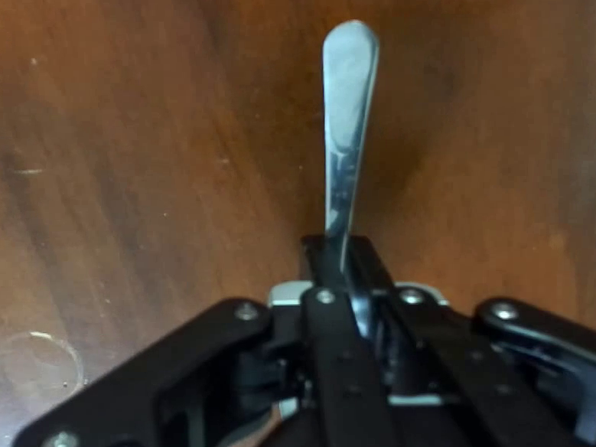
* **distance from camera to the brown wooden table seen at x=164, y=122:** 16.7 cm
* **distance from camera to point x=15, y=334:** 19.2 cm
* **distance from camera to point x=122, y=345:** 19.7 cm
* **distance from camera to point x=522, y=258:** 19.3 cm
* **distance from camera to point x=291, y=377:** 12.6 cm
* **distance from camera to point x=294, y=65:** 16.3 cm
